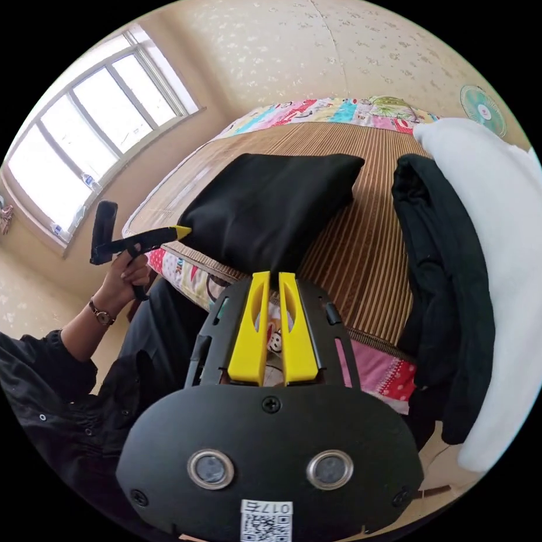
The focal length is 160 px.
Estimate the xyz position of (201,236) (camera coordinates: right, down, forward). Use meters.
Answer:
(-0.129, -0.065, 0.282)

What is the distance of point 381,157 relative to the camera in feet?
1.170

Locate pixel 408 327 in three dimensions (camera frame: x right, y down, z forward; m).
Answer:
(0.176, 0.070, 0.157)

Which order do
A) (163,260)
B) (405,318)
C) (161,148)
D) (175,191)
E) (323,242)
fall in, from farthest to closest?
(161,148) → (175,191) → (163,260) → (323,242) → (405,318)

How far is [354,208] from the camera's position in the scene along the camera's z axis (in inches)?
11.59

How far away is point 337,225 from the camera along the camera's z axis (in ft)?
0.936

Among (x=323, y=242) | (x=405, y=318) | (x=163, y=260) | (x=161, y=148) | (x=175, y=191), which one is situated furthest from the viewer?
(x=161, y=148)

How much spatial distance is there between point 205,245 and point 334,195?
9.49 inches

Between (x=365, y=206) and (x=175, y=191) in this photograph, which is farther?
(x=175, y=191)

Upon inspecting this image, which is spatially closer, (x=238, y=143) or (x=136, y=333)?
(x=136, y=333)

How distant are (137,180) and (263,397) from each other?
1699mm

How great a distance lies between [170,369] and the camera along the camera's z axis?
298 millimetres

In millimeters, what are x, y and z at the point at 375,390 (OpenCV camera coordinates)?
(138, 153, 151)

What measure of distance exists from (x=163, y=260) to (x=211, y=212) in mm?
259

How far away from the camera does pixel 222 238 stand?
261 mm

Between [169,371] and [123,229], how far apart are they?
94.0 cm

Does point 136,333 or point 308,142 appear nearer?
point 136,333

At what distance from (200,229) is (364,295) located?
29.9cm

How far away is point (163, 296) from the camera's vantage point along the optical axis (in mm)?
442

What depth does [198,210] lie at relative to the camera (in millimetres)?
299

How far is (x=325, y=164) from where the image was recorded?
0.859 feet

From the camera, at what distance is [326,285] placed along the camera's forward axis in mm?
241

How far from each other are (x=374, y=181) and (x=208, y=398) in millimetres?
465
